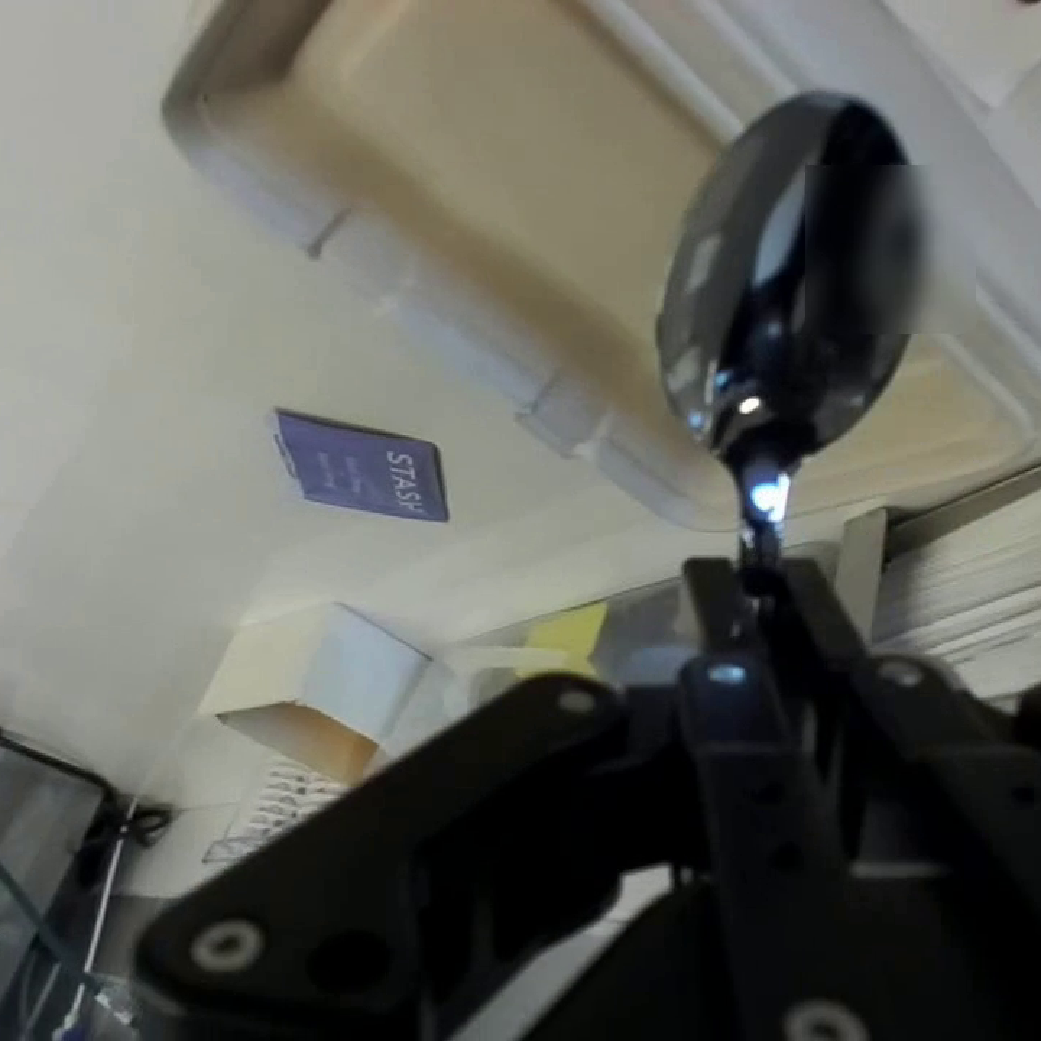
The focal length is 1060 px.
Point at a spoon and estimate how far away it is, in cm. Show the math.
Position in the image: (743, 289)
Opposite edges: (663, 297), (895, 367)
Size in pixels = sqrt((895 - 663)**2 + (367 - 297)**2) = 242 px
Physical size ~ 3.8 cm
Distance from the camera = focal length * physical size / size in pixels = 1060 * 3.8 / 242 = 16.6 cm
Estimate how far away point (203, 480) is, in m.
0.54
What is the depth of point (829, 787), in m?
0.13
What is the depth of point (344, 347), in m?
0.40
